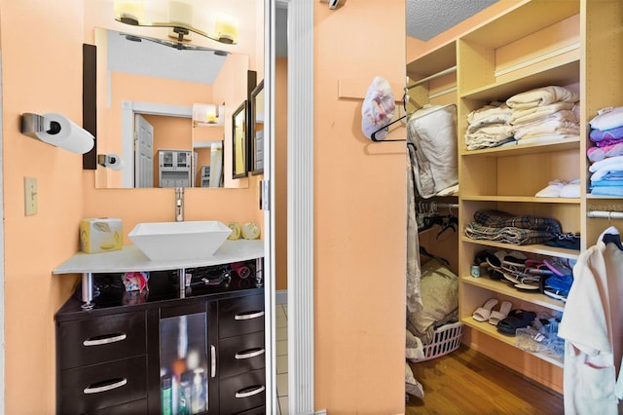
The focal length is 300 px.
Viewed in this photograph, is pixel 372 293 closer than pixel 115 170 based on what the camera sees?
Yes

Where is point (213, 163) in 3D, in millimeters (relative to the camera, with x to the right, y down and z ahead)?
(-687, -311, 2088)

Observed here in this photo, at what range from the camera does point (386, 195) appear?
1300 millimetres

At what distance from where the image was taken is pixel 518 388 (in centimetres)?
175

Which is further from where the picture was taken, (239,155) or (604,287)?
(239,155)

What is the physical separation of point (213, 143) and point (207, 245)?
2.89 feet

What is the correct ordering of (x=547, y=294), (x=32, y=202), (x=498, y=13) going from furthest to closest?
1. (x=498, y=13)
2. (x=547, y=294)
3. (x=32, y=202)

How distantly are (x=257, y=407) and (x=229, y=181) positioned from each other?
1400 mm

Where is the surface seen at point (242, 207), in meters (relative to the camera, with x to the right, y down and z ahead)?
(-0.51, 0.00, 2.20)

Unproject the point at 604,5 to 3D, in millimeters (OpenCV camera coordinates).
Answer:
(1380, -953, 1402)

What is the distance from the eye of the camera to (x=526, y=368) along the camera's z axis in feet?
6.10

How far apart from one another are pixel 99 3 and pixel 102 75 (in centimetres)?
44

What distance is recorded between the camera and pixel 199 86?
2029 mm

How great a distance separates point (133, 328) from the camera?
4.55 feet

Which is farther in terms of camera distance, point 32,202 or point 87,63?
point 87,63

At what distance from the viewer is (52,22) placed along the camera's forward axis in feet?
4.33

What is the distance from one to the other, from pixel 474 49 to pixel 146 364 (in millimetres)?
2666

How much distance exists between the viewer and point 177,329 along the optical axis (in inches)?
58.6

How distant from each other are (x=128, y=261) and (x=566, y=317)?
2.05 metres

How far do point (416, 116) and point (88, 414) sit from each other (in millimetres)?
2418

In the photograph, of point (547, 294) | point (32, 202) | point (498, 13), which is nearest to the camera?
point (32, 202)

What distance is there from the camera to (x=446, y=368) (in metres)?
1.90

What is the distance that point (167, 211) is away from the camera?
202cm
